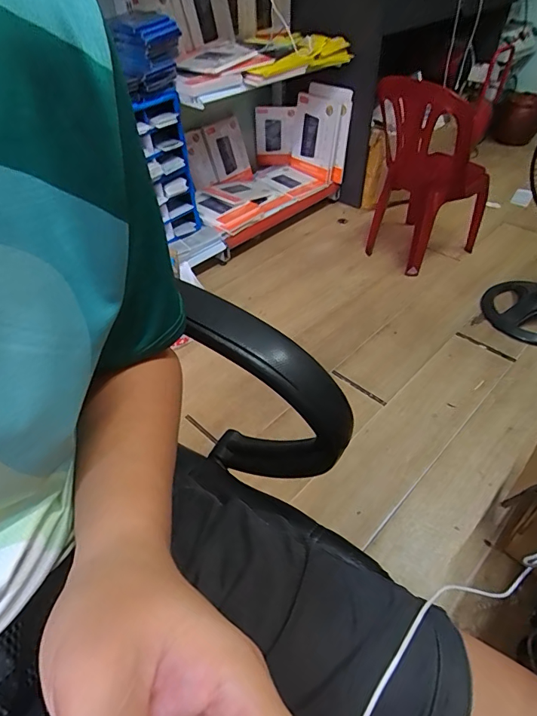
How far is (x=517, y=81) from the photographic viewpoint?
225.8 centimetres

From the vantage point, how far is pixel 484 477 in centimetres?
102.8

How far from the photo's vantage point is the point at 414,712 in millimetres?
287

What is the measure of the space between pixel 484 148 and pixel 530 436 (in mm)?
1862

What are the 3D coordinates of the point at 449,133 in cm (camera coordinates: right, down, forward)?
(70.0, -87.0, 168.2)

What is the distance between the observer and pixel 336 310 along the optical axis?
1517mm

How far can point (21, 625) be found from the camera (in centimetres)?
24.1

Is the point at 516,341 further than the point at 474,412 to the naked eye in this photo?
Yes

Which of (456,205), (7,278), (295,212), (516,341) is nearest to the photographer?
(7,278)

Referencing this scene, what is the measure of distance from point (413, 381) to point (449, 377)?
4.20 inches

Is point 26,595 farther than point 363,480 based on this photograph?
No

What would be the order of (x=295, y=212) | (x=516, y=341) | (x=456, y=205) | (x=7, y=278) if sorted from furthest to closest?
(x=295, y=212) > (x=456, y=205) > (x=516, y=341) > (x=7, y=278)

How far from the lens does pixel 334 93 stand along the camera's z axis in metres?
1.758

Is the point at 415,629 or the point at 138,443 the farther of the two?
the point at 415,629

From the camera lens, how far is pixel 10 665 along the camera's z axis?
226 mm

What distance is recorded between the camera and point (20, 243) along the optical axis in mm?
184

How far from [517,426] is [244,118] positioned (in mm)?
1761

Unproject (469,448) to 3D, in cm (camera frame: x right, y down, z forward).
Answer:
(50.3, 22.6, 108.6)

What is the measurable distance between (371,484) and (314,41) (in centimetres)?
161.6

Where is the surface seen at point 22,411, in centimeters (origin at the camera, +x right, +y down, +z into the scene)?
(-11.5, 2.5, 20.2)

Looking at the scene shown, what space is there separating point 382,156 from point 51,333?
1.785 meters

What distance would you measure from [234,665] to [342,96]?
2021mm

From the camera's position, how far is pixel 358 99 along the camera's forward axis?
5.689 ft
